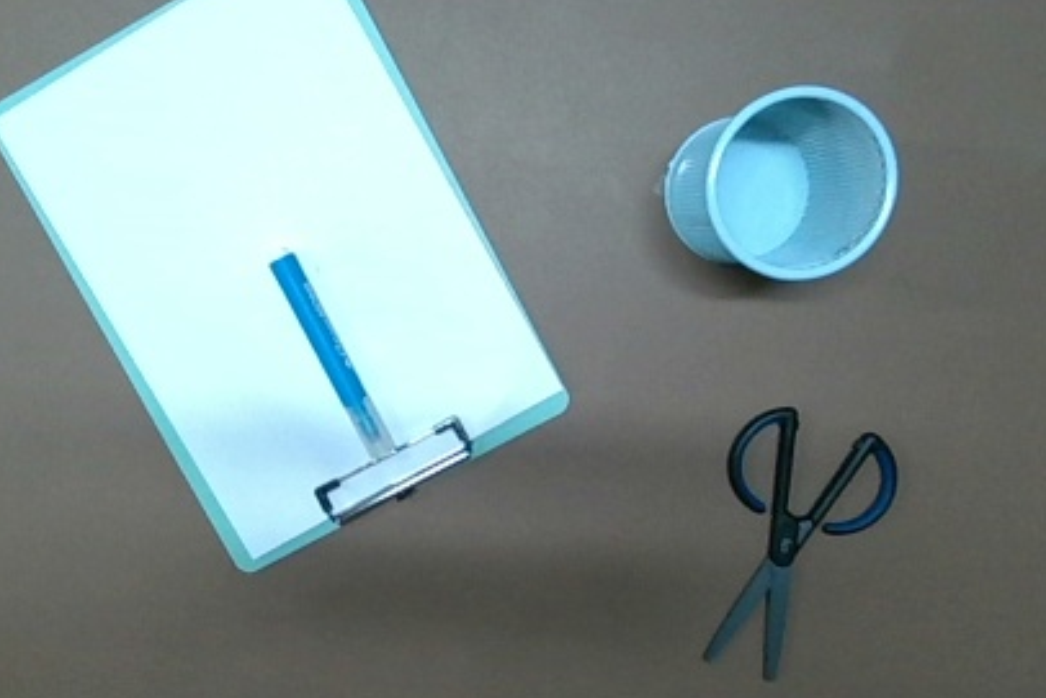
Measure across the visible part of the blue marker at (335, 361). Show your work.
True size ≈ 12.8 cm
Endpoints: (280, 257), (384, 453)
Size in the image = √((384 − 280)² + (453 − 257)²) = 222 px
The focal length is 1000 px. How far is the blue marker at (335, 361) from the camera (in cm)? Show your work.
Distance = focal length × true size / size in the image = 1000 × 12.8 / 222 = 57.7 cm
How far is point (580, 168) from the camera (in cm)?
56.4
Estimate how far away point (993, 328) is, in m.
0.566
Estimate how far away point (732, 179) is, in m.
0.551
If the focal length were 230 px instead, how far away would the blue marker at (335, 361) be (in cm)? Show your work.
Distance = focal length × true size / size in the image = 230 × 12.8 / 222 = 13.3 cm
